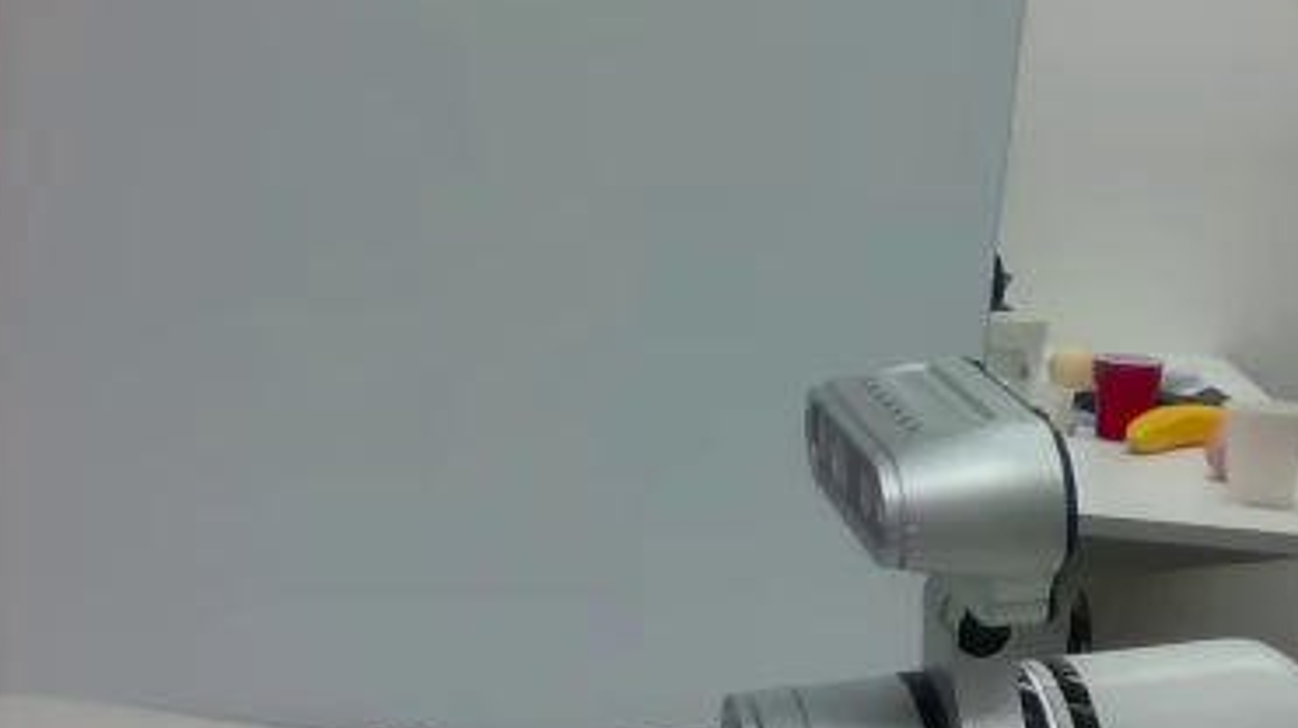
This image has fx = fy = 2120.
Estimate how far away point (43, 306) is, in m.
0.860
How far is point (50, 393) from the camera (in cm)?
86.5
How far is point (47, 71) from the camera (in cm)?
84.7
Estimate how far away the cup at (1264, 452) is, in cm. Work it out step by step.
Real size ≈ 8.8 cm
Endpoints: (1258, 506), (1270, 405)
Size in the image = √((1270 - 1258)² + (506 - 405)²) = 102 px
Depth = focal length × real size / size in the image = 2120 × 8.8 / 102 = 182.9 cm
